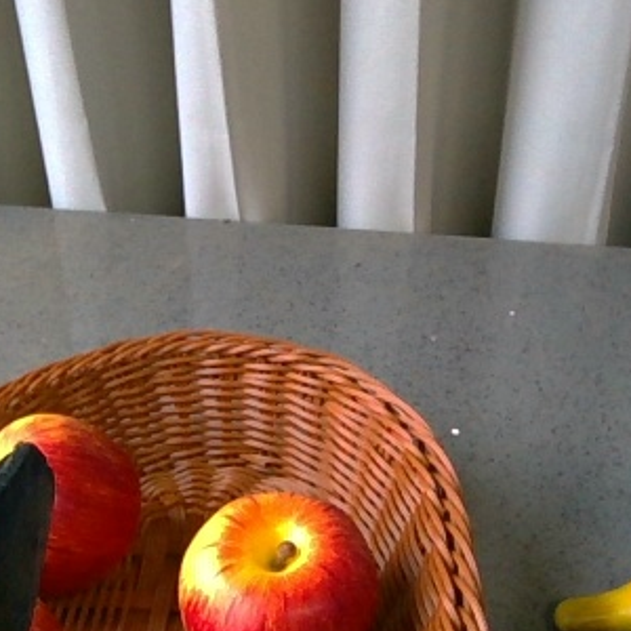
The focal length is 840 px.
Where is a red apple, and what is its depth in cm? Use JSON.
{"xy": [278, 575], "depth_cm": 29.0}
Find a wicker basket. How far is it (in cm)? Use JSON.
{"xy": [221, 417], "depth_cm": 43.5}
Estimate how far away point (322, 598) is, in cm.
28.6
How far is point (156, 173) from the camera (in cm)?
74.2
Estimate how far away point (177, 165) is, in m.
0.741
